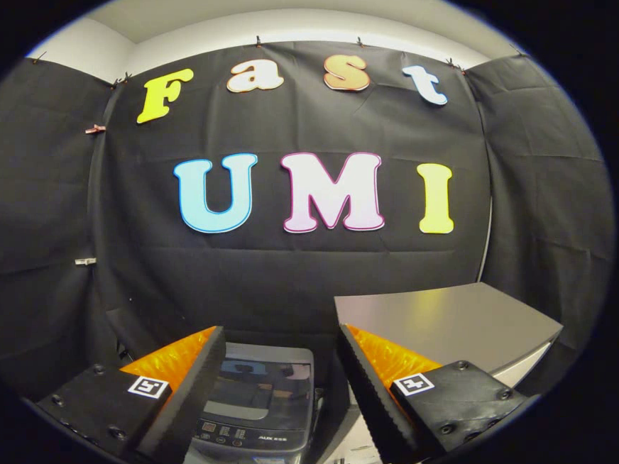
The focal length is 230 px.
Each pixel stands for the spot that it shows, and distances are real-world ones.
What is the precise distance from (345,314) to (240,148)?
2.356ft

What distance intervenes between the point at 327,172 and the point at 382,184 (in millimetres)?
201

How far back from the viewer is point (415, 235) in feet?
2.592

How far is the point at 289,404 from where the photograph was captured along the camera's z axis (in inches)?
12.99

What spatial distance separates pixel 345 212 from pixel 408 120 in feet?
1.720

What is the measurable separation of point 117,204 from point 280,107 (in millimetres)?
838

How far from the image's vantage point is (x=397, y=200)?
78.4 centimetres

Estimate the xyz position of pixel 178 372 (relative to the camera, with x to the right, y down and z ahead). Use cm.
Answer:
(-5.8, 7.4, 7.5)

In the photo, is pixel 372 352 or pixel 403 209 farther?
pixel 403 209

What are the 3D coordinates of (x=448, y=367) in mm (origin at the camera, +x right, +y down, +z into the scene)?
(64, 66, 71)

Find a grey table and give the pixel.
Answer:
[446, 321]

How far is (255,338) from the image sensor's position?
31.58 inches

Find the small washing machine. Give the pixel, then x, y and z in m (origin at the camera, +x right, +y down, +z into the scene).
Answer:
(256, 401), at (-0.091, 0.381, 0.330)

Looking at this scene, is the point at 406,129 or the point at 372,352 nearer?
the point at 372,352

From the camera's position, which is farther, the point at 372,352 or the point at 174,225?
the point at 174,225

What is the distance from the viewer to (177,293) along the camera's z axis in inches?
30.91

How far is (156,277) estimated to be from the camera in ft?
2.563

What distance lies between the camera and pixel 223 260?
30.80 inches

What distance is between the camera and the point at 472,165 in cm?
77.9
